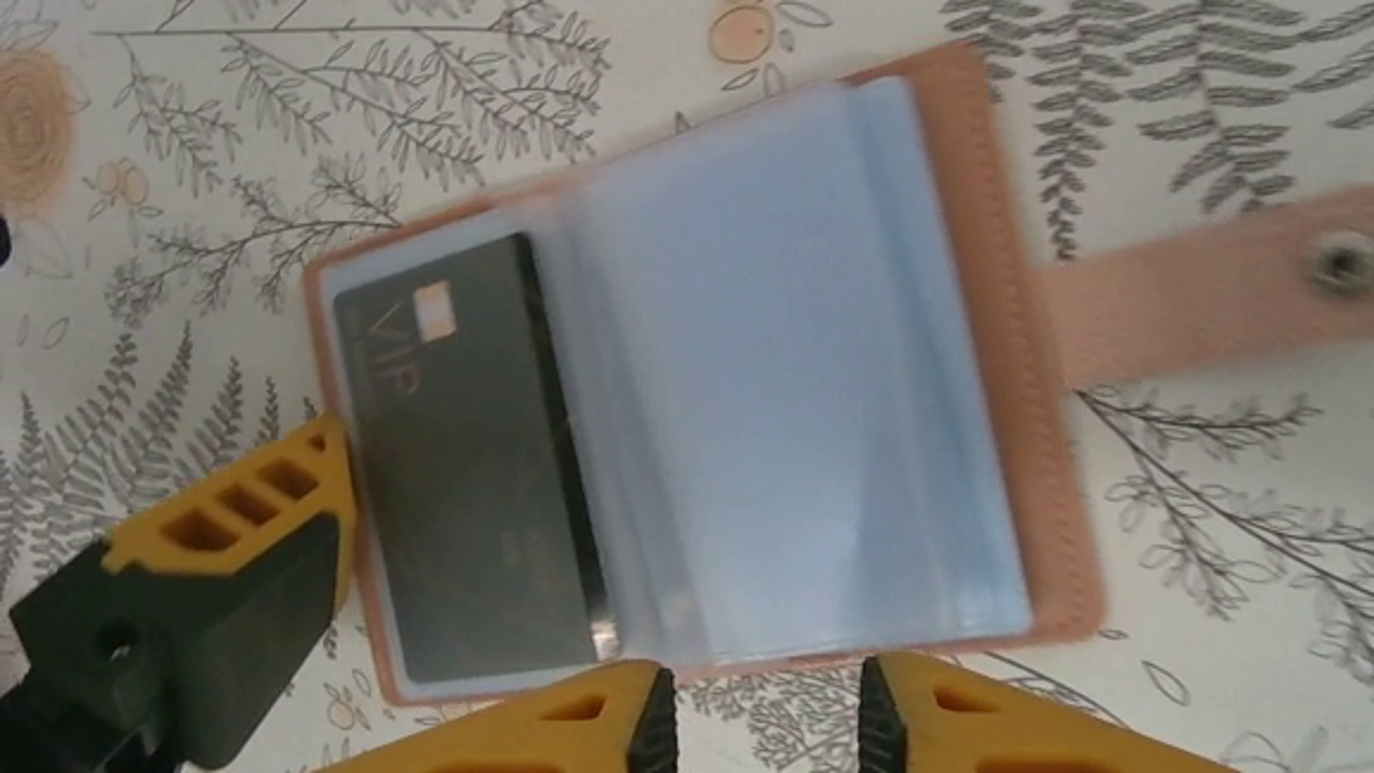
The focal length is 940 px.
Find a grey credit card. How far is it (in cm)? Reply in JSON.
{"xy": [483, 541], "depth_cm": 19.3}
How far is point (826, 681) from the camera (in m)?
0.178
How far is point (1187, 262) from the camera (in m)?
0.153
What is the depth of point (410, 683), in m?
0.203
